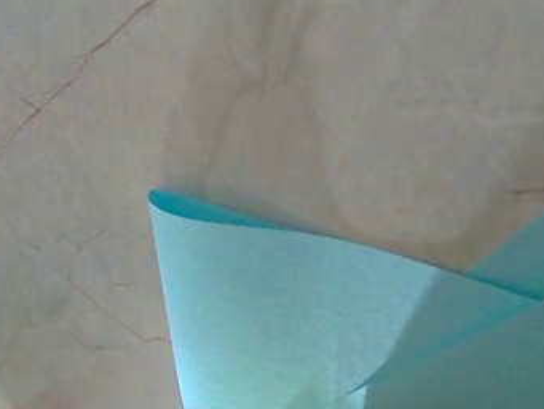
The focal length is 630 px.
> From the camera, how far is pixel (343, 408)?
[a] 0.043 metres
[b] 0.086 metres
[b]
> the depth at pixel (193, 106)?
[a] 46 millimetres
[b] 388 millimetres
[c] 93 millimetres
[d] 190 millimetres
[c]
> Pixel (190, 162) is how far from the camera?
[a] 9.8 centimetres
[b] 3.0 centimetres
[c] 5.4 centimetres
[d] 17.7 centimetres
[a]
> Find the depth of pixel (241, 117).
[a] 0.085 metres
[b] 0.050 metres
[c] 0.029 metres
[a]
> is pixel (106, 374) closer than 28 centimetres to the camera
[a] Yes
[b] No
[a]
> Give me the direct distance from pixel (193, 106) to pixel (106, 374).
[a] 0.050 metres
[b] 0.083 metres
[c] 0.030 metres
[b]
